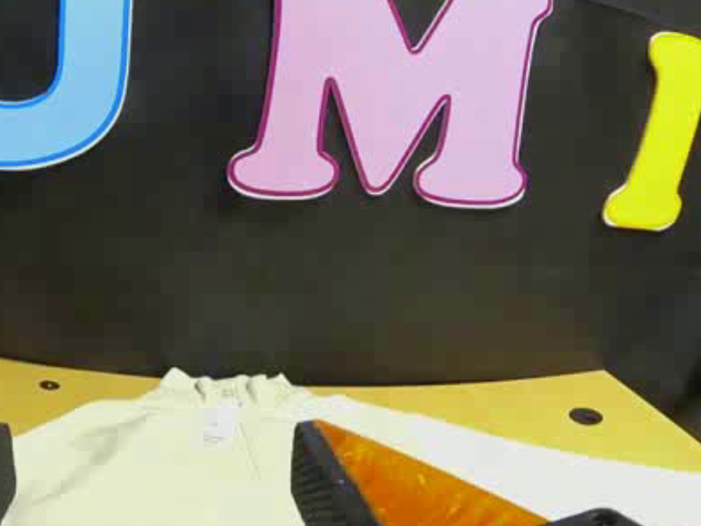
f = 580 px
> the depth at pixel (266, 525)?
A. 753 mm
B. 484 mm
B. 484 mm
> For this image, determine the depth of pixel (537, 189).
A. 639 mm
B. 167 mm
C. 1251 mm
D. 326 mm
A. 639 mm
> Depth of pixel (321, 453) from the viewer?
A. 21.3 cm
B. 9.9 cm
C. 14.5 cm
C. 14.5 cm
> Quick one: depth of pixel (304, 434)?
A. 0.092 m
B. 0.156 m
B. 0.156 m
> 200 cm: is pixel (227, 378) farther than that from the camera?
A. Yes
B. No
B. No
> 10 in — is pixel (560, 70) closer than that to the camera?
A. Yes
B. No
B. No
